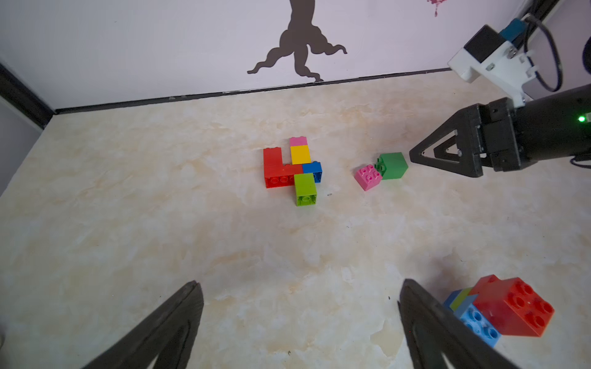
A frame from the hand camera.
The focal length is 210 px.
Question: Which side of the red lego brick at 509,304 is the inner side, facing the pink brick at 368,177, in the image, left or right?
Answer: left

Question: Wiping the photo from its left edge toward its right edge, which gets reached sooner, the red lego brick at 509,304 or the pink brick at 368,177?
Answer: the pink brick

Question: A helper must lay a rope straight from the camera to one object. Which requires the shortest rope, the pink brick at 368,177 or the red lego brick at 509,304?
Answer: the red lego brick

